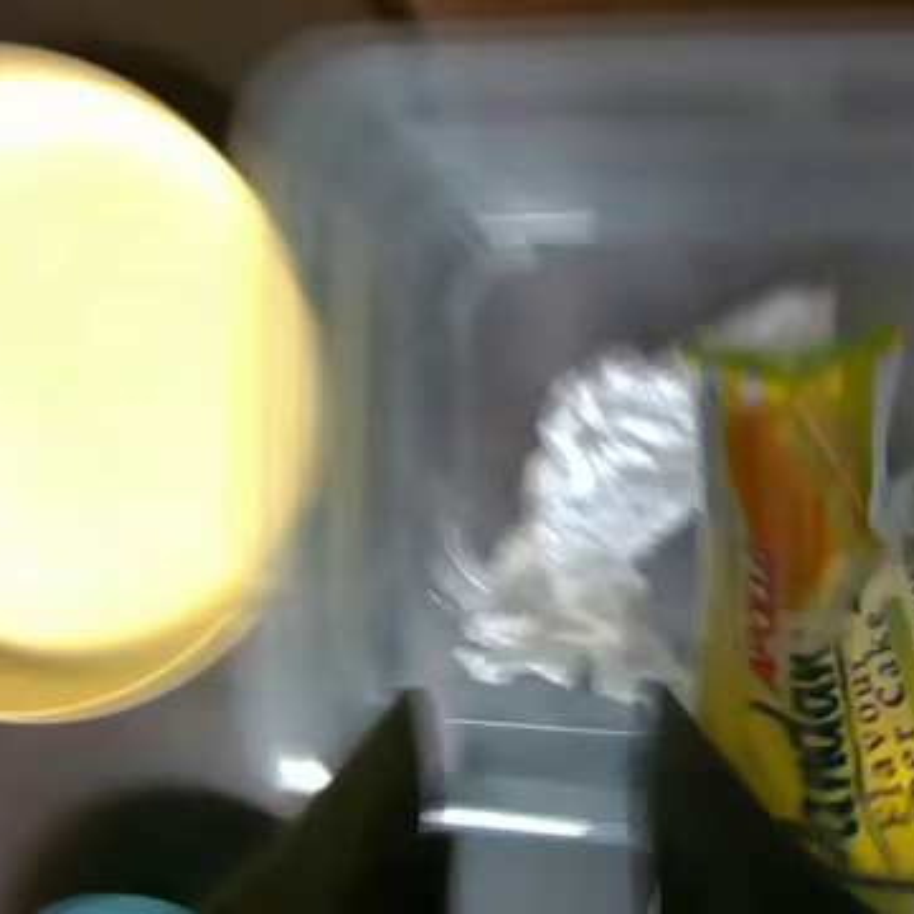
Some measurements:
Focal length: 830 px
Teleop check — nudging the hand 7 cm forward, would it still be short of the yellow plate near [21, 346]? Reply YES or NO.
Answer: YES
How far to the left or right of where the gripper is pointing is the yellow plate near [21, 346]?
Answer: 15.0 cm left
